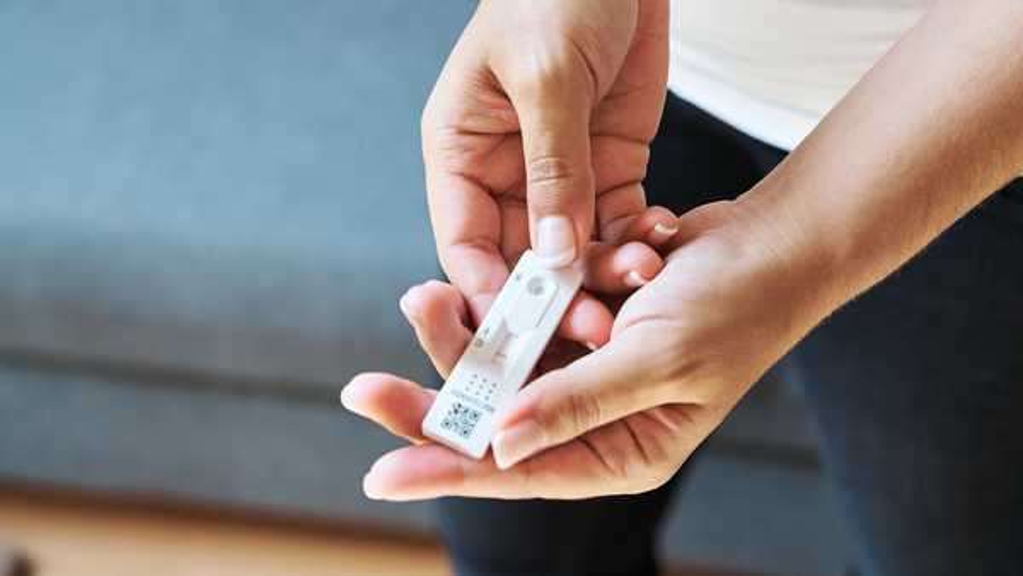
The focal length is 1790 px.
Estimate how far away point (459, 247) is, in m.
0.526
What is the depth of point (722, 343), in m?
0.475
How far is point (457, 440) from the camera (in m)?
0.480
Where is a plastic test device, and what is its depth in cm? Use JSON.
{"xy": [502, 355], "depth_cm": 50.5}
